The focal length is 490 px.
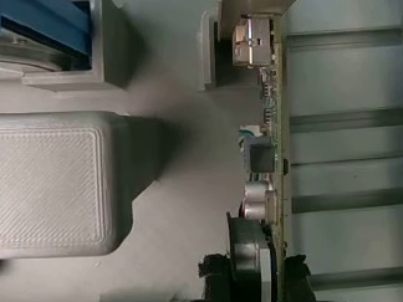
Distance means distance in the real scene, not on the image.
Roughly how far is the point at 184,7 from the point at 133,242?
0.379 ft

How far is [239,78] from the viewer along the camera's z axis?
23.3 centimetres

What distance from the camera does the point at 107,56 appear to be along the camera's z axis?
203 mm

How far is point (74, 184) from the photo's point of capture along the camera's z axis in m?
0.097

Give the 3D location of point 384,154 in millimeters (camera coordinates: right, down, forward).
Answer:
(91, 2, 238)

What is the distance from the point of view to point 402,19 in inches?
8.71

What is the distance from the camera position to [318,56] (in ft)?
0.776

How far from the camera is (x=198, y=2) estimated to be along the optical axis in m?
0.233

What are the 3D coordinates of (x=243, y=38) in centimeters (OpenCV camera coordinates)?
(1.3, -3.6, 15.2)

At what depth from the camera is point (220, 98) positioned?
23.5cm

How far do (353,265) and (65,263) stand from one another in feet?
0.465

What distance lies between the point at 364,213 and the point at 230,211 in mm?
67

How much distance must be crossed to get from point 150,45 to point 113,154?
146mm

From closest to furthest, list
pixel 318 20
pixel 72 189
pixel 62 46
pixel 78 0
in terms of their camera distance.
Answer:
pixel 72 189, pixel 62 46, pixel 78 0, pixel 318 20

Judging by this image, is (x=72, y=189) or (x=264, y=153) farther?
(x=264, y=153)

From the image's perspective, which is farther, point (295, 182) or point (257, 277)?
point (295, 182)

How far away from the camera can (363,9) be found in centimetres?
23.3
